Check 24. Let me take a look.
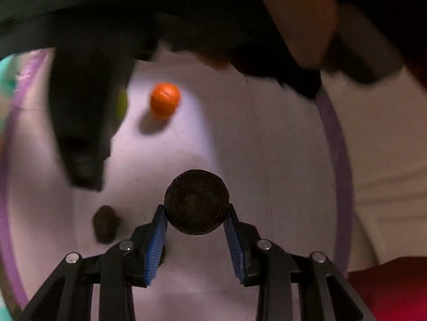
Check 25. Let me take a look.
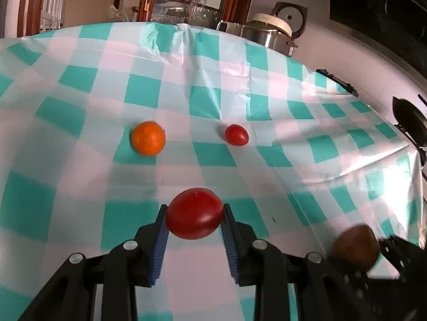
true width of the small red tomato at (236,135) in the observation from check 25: 0.04 meters
